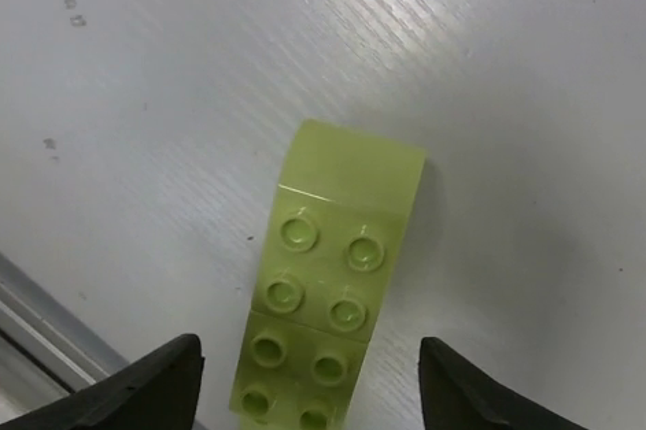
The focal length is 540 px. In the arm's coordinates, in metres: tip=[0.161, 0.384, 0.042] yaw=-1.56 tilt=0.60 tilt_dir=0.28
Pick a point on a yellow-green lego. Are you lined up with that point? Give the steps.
Yellow-green lego: pixel (349, 181)
Where the gripper would land if lowered vertically: (307, 348)
Gap right in the image ~ 0.013 m
Gap up in the image ~ 0.047 m
Image right, in the arm's axes = (cos(yaw), sin(yaw)) = (cos(-1.56), sin(-1.56)) = (0.011, -1.000)
Image up, in the arm's axes = (-sin(yaw), cos(yaw)) = (1.000, 0.011)
Move = gap right * image right + gap up * image up = 0.013 * (0.011, -1.000) + 0.047 * (1.000, 0.011) = (0.047, -0.012) m
Goal = tip + move = (0.161, 0.384) + (0.047, -0.012) = (0.208, 0.372) m
Distance to move = sqrt(0.047**2 + (-0.012)**2) = 0.049 m
Lined up (within 0.02 m)? 0.049 >= 0.02, so no
